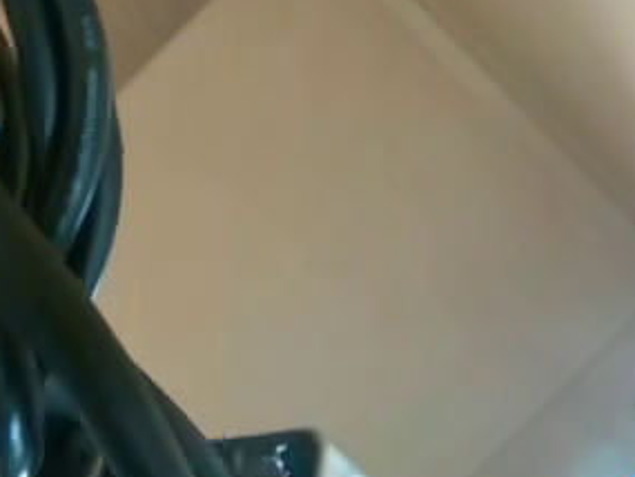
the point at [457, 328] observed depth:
36 in
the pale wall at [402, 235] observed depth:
35 in
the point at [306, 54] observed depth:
35 in
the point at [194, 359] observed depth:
35 in
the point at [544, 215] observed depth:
36 in
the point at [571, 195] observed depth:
36 in
